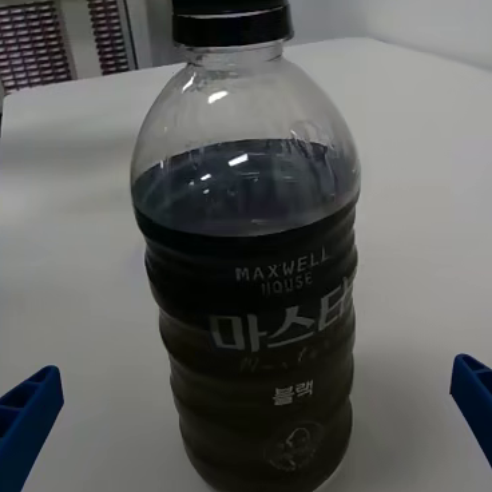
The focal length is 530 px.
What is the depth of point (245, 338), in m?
0.148
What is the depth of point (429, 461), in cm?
20.5
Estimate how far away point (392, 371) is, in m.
0.247
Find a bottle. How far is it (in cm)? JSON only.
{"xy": [245, 198], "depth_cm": 13.1}
